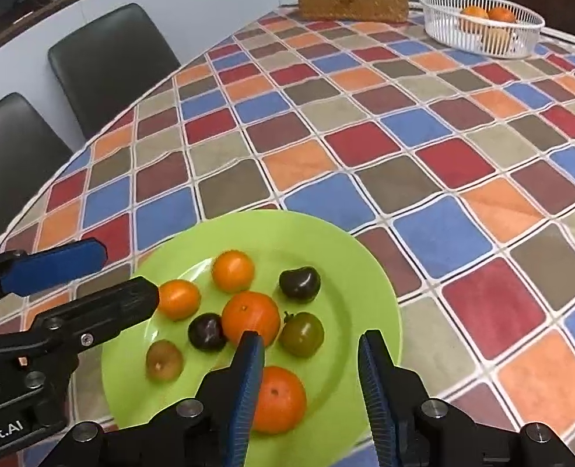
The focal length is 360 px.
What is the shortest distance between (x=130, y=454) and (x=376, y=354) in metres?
0.072

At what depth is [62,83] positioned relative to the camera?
796 millimetres

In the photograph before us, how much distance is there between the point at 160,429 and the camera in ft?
0.219

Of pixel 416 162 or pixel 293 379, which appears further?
pixel 416 162

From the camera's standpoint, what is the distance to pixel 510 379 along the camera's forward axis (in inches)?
7.70

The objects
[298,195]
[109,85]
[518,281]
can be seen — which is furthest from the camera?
[109,85]

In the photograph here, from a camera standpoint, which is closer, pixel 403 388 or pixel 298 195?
pixel 403 388

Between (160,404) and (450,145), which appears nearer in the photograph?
(160,404)

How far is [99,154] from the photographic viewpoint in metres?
0.490

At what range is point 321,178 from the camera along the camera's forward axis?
1.164 ft

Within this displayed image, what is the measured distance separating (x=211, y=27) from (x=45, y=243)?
129.7 cm

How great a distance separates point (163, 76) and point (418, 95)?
880 millimetres

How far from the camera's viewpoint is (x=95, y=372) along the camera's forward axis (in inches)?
9.95

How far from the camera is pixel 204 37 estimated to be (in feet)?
4.286

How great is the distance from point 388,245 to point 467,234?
2.81 inches

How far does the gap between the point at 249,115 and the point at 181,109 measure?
13.2 cm

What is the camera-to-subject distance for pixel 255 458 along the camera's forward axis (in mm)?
183

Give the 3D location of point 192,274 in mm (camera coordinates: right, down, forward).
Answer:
(-79, 34, 291)

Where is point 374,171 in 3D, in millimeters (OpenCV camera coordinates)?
(87, -63, 351)

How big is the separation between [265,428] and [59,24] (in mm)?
1142

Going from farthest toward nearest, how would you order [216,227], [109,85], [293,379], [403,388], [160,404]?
1. [109,85]
2. [216,227]
3. [160,404]
4. [293,379]
5. [403,388]

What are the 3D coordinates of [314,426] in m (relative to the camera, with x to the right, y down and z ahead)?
(0.014, 0.115, 0.192)

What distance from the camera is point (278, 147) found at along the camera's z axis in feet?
1.327
